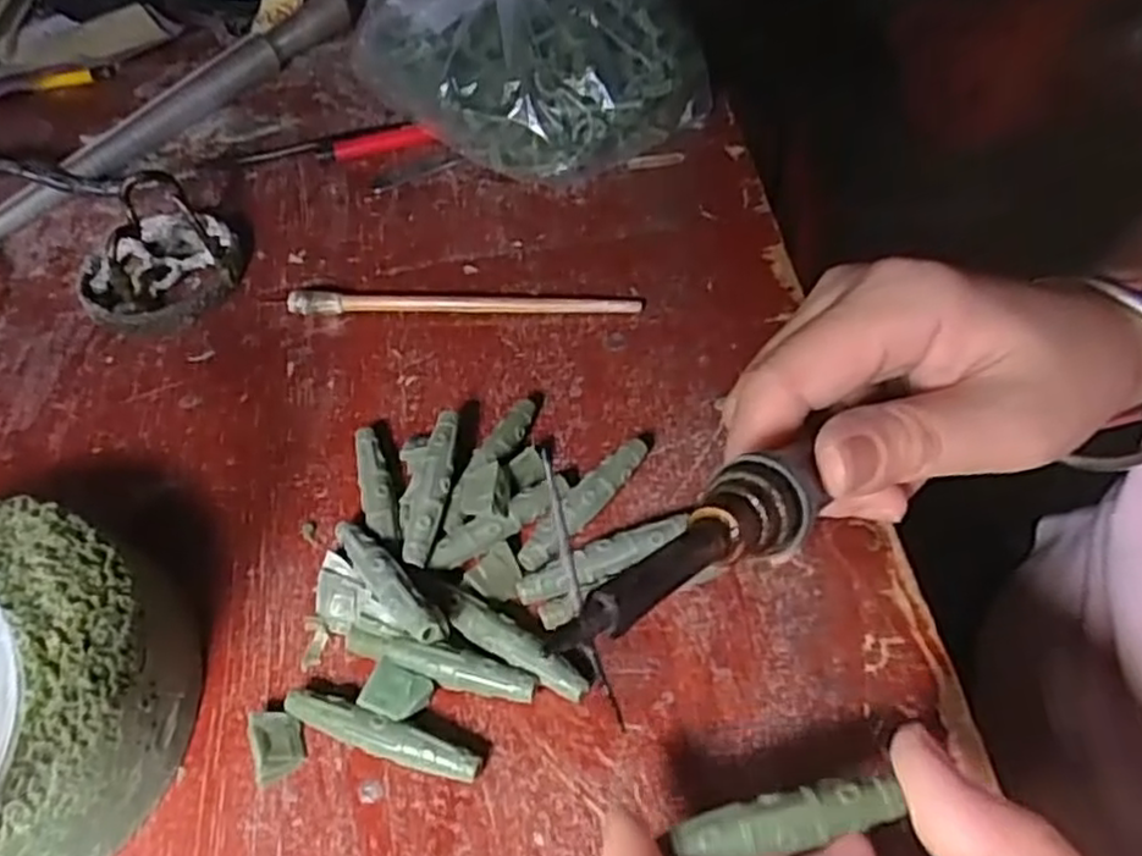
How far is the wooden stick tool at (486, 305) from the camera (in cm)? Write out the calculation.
Edge pixels: (285, 303), (643, 303)
Real size across the line of sight ≈ 14.3 cm
Size in the image = 643 - 285 = 358 px
Focal length ≈ 820 px
Depth = focal length * real size / size in the image = 820 * 14.3 / 358 = 32.8 cm
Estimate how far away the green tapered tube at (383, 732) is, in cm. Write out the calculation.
Edge pixels: (284, 699), (479, 774)
Real size across the line of sight ≈ 5.6 cm
Size in the image = sqrt((479 - 284)^2 + (774 - 699)^2) = 209 px
Depth = focal length * real size / size in the image = 820 * 5.6 / 209 = 22.0 cm
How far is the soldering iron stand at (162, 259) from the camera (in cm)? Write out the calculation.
Edge pixels: (81, 265), (246, 264)
Real size across the line of sight ≈ 6.9 cm
Size in the image = sqrt((246 - 81)^2 + (265 - 264)^2) = 165 px
Depth = focal length * real size / size in the image = 820 * 6.9 / 165 = 34.3 cm
